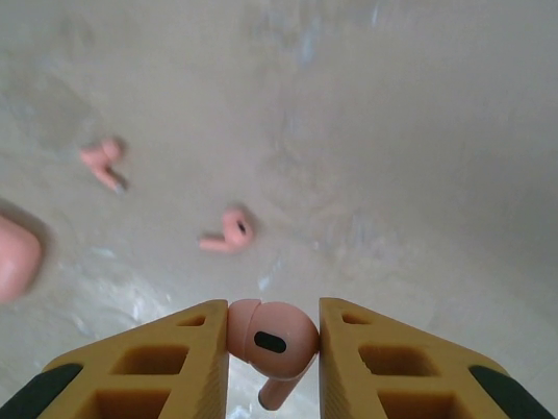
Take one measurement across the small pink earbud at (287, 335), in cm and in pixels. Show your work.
Physical span: about 1.6 cm
Opposite edges: (247, 361), (311, 321)
Apparent span = sqrt((311 - 247)^2 + (361 - 321)^2) = 75 px
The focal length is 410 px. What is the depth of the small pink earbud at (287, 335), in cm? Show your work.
Distance from the camera = focal length * physical span / apparent span = 410 * 1.6 / 75 = 8.7 cm
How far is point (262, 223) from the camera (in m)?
0.227
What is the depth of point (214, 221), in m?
0.233
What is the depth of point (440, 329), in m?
0.205
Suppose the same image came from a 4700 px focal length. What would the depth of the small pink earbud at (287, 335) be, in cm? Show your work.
Distance from the camera = focal length * physical span / apparent span = 4700 * 1.6 / 75 = 100.3 cm
